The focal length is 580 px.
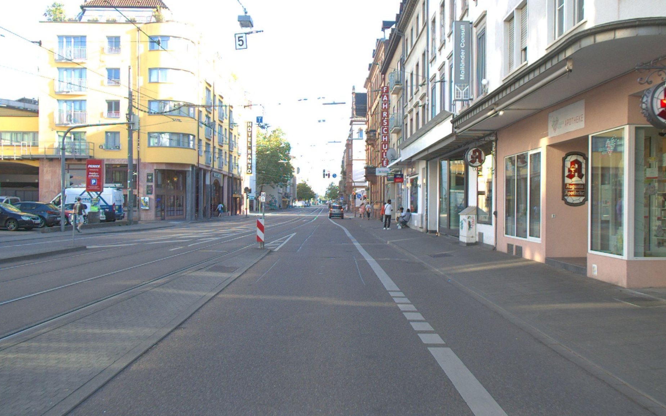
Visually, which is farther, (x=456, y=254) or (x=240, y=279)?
(x=456, y=254)

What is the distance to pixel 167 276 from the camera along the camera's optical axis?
508 inches

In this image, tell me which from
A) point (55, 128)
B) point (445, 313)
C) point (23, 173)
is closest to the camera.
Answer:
point (445, 313)

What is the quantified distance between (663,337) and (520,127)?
987cm

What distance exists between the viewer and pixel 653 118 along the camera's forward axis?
298 inches

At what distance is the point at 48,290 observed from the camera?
1102cm

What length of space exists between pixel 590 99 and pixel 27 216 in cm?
2902

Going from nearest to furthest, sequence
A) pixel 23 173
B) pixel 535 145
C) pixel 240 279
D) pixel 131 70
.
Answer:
pixel 240 279 → pixel 535 145 → pixel 131 70 → pixel 23 173

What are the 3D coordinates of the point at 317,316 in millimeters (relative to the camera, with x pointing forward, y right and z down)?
(8008, -218, 1429)

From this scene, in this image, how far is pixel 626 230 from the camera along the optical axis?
9.99 meters

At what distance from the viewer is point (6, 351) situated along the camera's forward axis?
225 inches

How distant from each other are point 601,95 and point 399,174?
1156 inches

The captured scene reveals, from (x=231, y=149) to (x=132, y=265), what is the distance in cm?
6021

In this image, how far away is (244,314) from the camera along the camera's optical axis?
8115mm

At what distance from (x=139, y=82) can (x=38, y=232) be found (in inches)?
1001

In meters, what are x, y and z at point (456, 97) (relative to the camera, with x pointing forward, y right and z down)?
(20.85, 4.44, -3.79)

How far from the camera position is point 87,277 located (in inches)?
498

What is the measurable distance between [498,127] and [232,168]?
6025cm

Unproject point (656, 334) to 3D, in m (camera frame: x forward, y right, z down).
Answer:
(6.64, 3.72, 1.39)

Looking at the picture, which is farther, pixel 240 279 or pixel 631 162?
pixel 240 279

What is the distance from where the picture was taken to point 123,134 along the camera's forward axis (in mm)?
52068

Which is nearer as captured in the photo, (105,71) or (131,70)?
(131,70)

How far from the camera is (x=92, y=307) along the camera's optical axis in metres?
9.09
